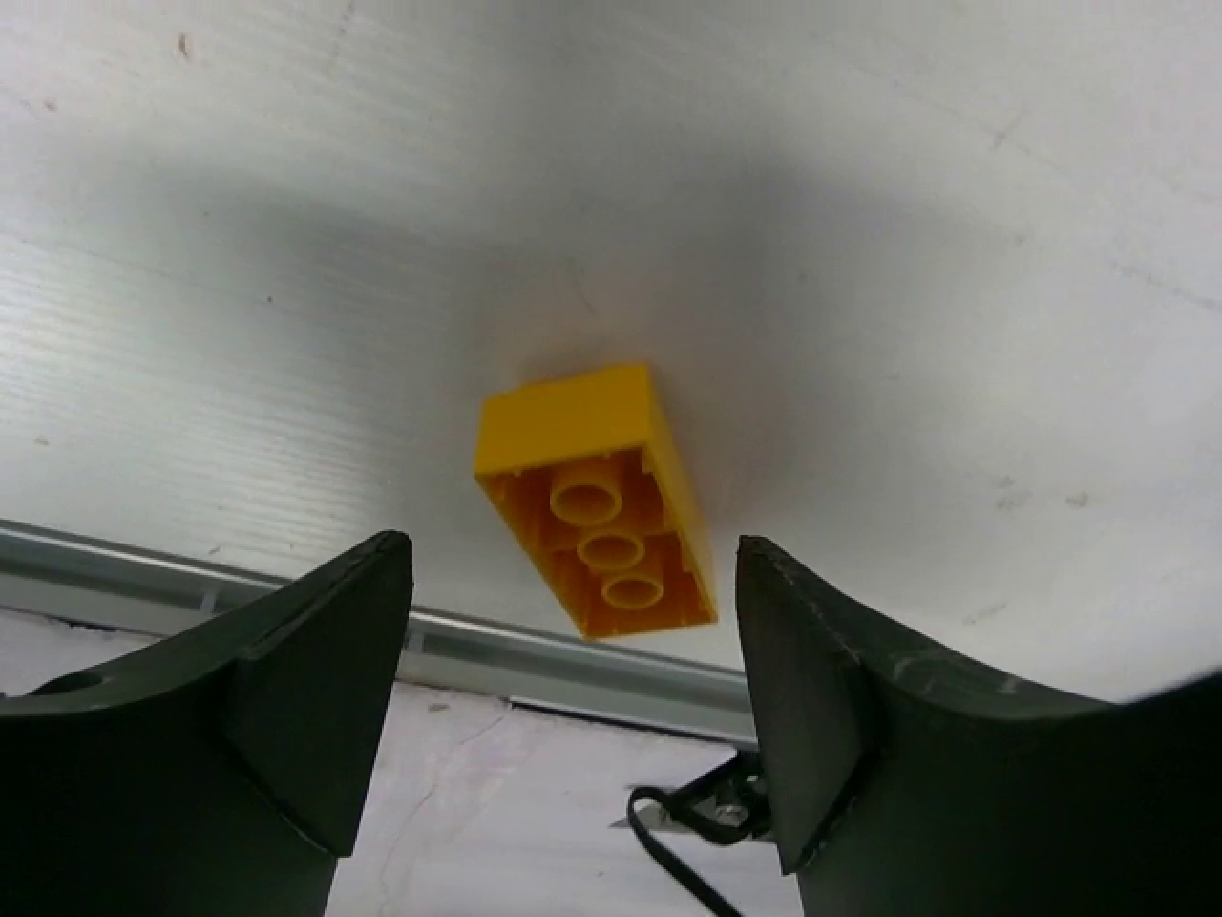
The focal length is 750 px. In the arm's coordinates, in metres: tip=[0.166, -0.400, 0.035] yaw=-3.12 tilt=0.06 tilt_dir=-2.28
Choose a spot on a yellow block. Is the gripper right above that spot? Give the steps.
Yellow block: at (579, 469)
Spot straight below the gripper: (569, 548)
Gap right in the picture: about 0.003 m
Gap up in the picture: about 0.024 m
Picture right, in the arm's axes = (cos(yaw), sin(yaw)) = (cos(-3.12), sin(-3.12)) = (-1.000, -0.022)
Picture up, in the arm's axes = (-sin(yaw), cos(yaw)) = (0.022, -1.000)
Move = gap right * picture right + gap up * picture up = 0.003 * (-1.000, -0.022) + 0.024 * (0.022, -1.000) = (-0.002, -0.024) m
Target = tip + move = (0.166, -0.400) + (-0.002, -0.024) = (0.164, -0.424) m
Distance to move = sqrt((-0.002)^2 + (-0.024)^2) = 0.024 m
Lined up (within 0.02 m)? 0.024 >= 0.02, so no
